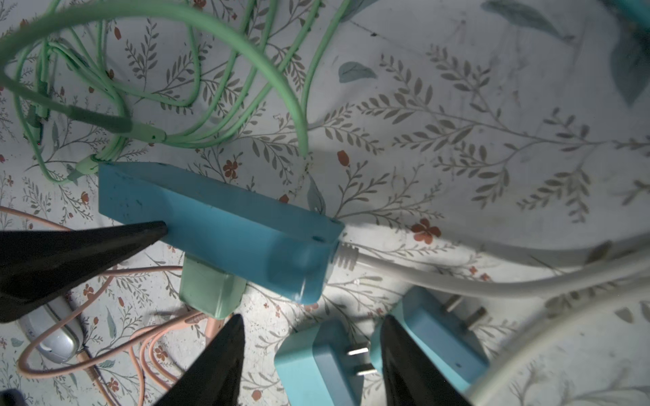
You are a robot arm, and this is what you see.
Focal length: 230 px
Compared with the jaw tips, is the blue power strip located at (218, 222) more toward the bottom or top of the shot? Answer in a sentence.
The blue power strip located at (218, 222) is nearer the top of the shot than the jaw tips.
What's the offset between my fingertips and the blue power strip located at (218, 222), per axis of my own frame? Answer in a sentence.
Move the gripper 52 mm left, 24 mm up and 39 mm forward.
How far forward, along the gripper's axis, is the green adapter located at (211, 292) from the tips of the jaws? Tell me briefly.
45 mm along the approach axis.
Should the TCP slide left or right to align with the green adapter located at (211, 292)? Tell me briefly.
Left, that's it.
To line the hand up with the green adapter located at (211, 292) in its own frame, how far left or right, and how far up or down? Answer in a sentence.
In the gripper frame, pointing the fingers straight at the green adapter located at (211, 292) calls for a shift of 69 mm left and 30 mm down.
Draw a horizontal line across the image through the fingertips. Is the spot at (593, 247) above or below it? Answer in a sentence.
In the image, the spot at (593, 247) is above the fingertips.
